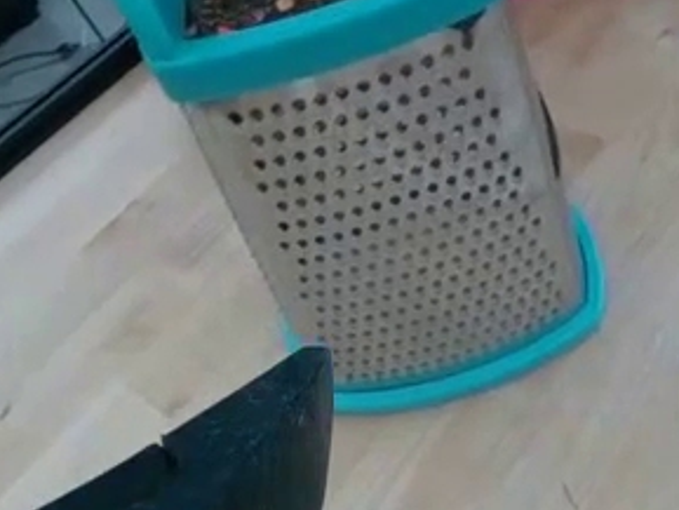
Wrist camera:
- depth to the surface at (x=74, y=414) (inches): 15.8
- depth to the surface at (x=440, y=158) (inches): 9.8
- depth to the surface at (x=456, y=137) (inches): 9.7
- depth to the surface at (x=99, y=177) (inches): 20.1
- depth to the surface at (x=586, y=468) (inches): 11.8
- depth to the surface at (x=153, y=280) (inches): 17.4
